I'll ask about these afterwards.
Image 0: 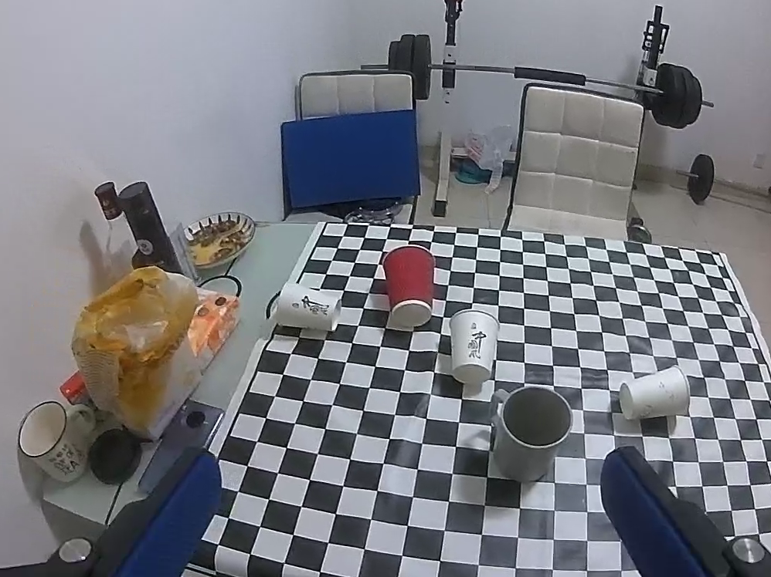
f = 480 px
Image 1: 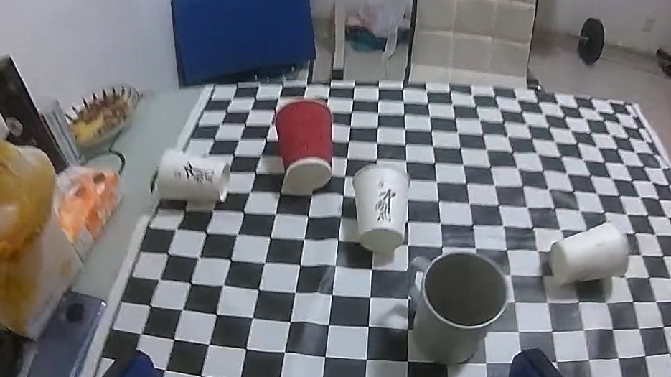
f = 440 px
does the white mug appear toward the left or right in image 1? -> right
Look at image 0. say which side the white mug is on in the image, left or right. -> left
